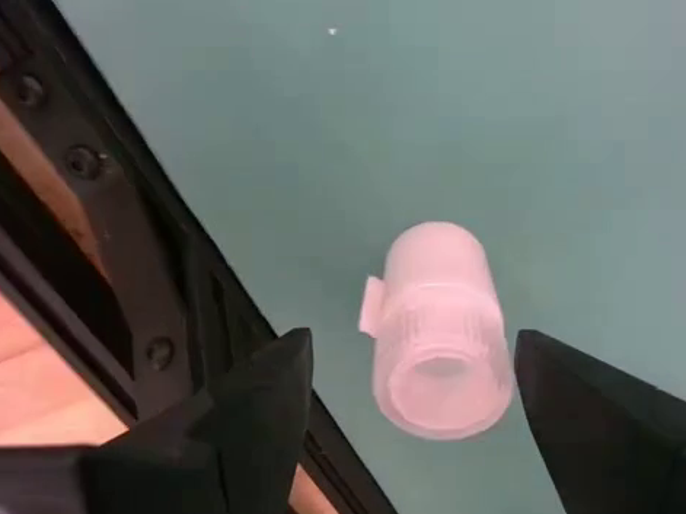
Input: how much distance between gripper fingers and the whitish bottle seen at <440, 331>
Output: 1.0 cm.
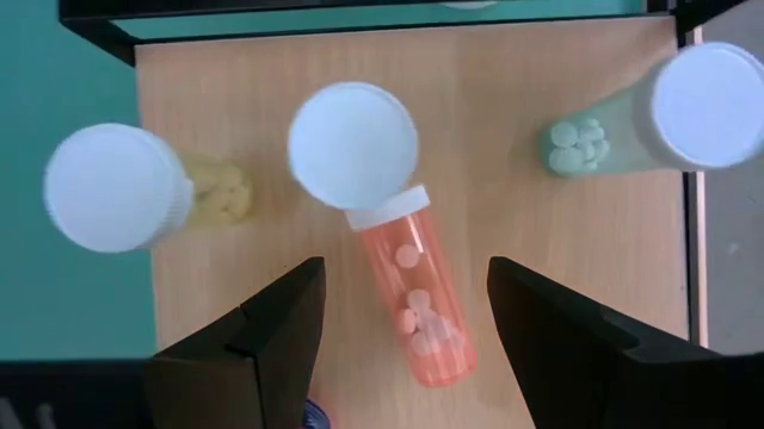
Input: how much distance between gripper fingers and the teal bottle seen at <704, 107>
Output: 7.6 cm.
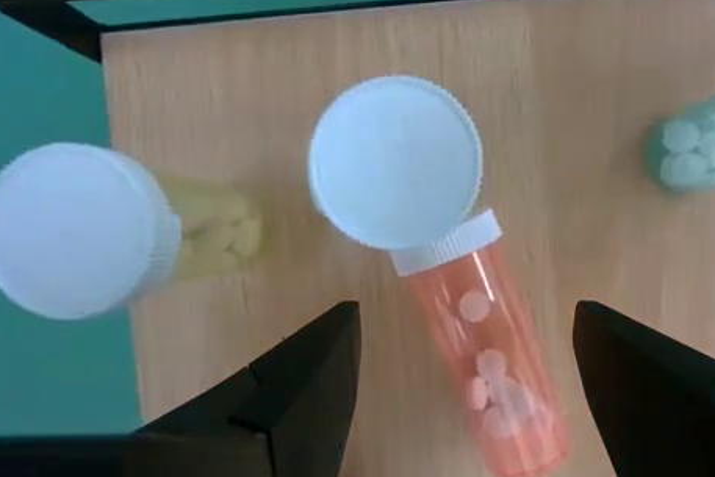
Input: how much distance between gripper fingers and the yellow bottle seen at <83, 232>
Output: 7.3 cm.
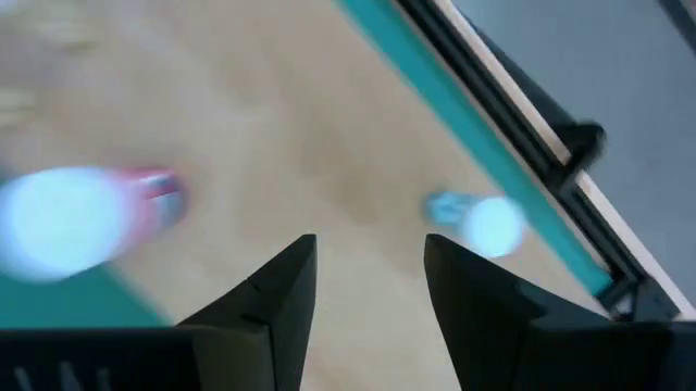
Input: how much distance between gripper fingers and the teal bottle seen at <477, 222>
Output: 6.6 cm.
